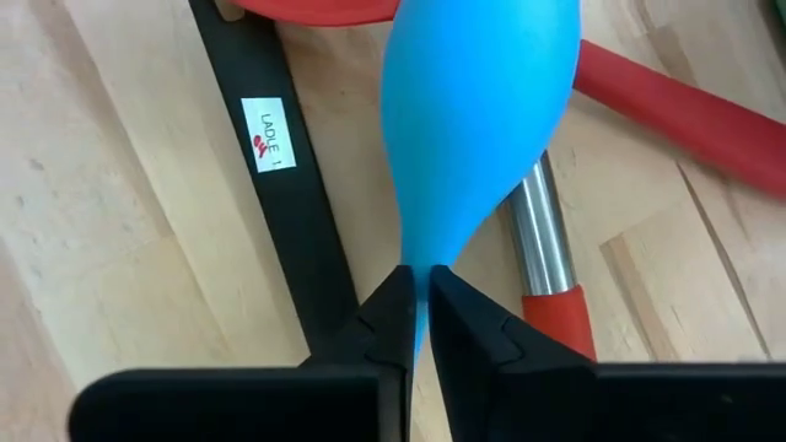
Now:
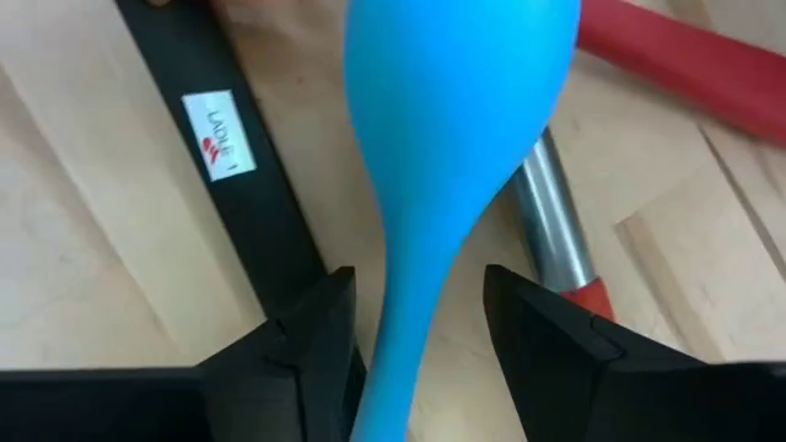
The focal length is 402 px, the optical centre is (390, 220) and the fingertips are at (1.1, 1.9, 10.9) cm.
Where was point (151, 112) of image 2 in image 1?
[213, 109]
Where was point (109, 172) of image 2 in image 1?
[171, 156]
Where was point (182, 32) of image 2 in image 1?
[246, 43]
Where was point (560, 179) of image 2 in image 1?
[553, 199]
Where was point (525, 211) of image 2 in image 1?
[520, 224]
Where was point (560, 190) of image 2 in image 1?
[553, 209]
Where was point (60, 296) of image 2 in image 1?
[119, 259]
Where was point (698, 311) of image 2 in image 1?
[665, 324]
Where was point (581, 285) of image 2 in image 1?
[563, 290]
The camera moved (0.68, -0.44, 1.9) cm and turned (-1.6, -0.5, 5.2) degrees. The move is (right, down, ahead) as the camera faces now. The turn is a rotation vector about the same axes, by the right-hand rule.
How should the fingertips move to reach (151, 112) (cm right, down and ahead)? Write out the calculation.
Same point in image 1: (213, 109)
Lens distortion: small
With the camera's turn undone = (213, 109) rotated by (1.6, 0.5, -5.2) degrees = (206, 114)
Parallax in x = 206 − 151 = 55 px
Pixels from centre = 206 − 390 = -184 px
Depth = (focal length × move right − pixels from centre × move ahead) / parallax = (402 × 0.68 − (-184) × 1.9) / 55 = (273.36 − (-349.6)) / 55 = 622.96 / 55 = 11.3 cm
Right of the camera = (x − centre x) × depth / focal length = (151 − 390) × 11.3 / 402 = -6.7 cm
Down from the camera = (y − centre y) × depth / focal length = (112 − 220) × 11.3 / 402 = -3.0 cm
From the fingertips = (right, down, depth) − fingertips = (-6.7, -3.0, 11.3) − (1.1, 1.9, 10.9) = (-7.8, -4.9, 0.4) cm
Between the fingers? no
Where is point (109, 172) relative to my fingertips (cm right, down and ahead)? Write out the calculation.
Same point in image 1: (171, 156)
Lens distortion: small
With the camera's turn undone = (171, 156) rotated by (1.6, 0.5, -5.2) degrees = (169, 165)
Parallax in x = 169 − 109 = 60 px
Pixels from centre = 169 − 390 = -221 px
Depth = (focal length × move right − pixels from centre × move ahead) / parallax = (402 × 0.68 − (-221) × 1.9) / 60 = (273.36 − (-419.9)) / 60 = 693.26 / 60 = 11.6 cm
Right of the camera = (x − centre x) × depth / focal length = (109 − 390) × 11.6 / 402 = -8.1 cm
Down from the camera = (y − centre y) × depth / focal length = (172 − 220) × 11.6 / 402 = -1.4 cm
From the fingertips = (right, down, depth) − fingertips = (-8.1, -1.4, 11.6) − (1.1, 1.9, 10.9) = (-9.2, -3.3, 0.7) cm
Between the fingers? no
